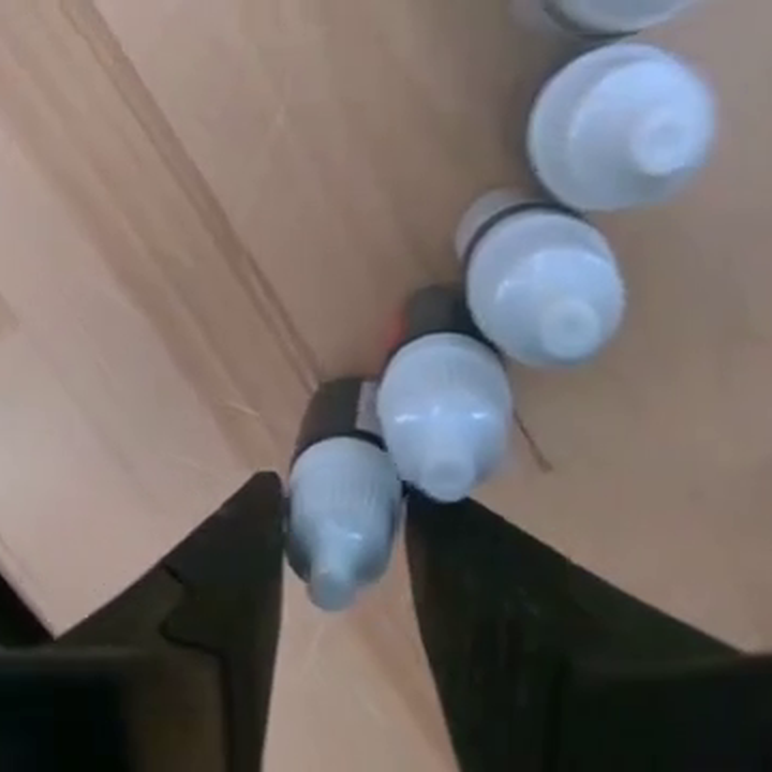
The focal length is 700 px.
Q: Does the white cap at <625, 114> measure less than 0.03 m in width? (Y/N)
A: Y
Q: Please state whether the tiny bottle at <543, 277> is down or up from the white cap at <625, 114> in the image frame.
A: down
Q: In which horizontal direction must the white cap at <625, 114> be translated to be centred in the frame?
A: left
